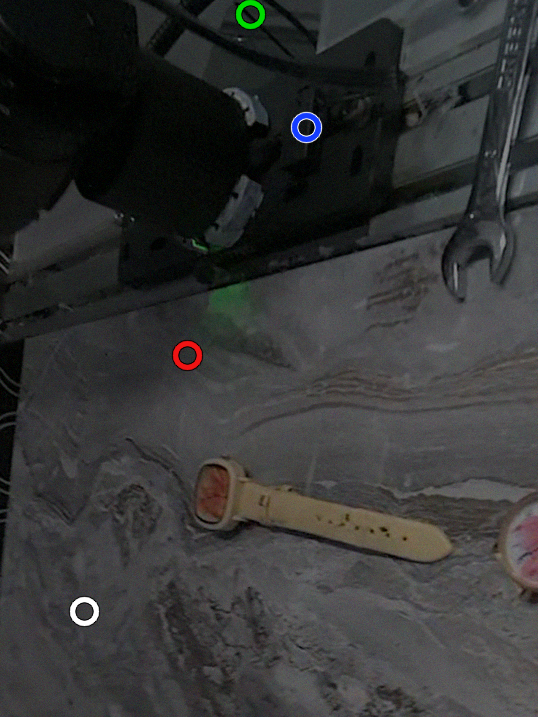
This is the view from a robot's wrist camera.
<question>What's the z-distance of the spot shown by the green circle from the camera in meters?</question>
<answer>0.438 meters.</answer>
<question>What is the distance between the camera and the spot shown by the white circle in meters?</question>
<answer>0.456 meters.</answer>
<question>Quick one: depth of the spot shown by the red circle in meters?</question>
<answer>0.421 meters.</answer>
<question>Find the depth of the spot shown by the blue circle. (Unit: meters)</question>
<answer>0.353 meters.</answer>
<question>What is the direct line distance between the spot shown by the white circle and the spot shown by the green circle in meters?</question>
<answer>0.341 meters.</answer>
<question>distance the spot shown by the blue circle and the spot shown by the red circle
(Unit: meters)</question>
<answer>0.128 meters.</answer>
